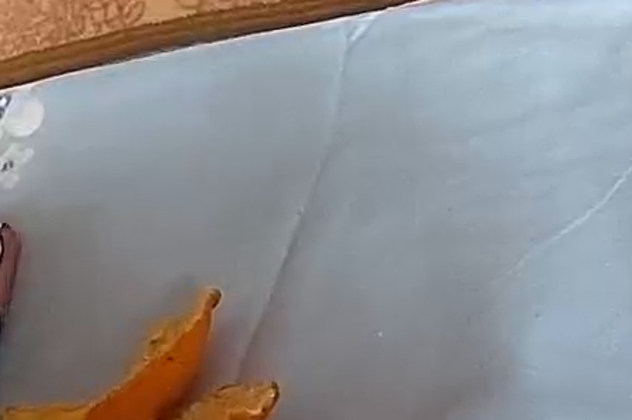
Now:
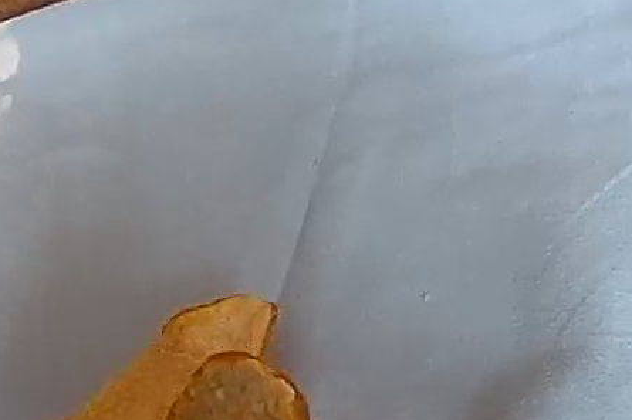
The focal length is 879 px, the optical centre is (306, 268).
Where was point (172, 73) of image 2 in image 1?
[178, 137]
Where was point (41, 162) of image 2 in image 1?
[57, 207]
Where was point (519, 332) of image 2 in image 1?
[453, 362]
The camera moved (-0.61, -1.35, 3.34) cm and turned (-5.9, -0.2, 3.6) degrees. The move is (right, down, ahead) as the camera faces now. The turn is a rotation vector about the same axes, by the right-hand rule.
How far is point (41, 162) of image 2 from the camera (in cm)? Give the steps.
Match in image 1: (57, 207)
Lens distortion: too large to triangulate
Depth ≈ 26.1 cm
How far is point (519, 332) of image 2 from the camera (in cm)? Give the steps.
Match in image 1: (453, 362)
Lens distortion: small
Corrected for the turn = (453, 362) rotated by (5.9, 0.2, -3.6) degrees = (458, 262)
Parallax in y = 262 - 332 = -70 px
Pixels from centre = 262 - 268 = -6 px
Depth = (focal length × move down - pixels from centre × move ahead) / parallax = (879 × (-1.35) - (-6) × 3.34) / (-70) = (-1186.65 - (-20.04)) / (-70) = -1166.61 / (-70) = 16.7 cm
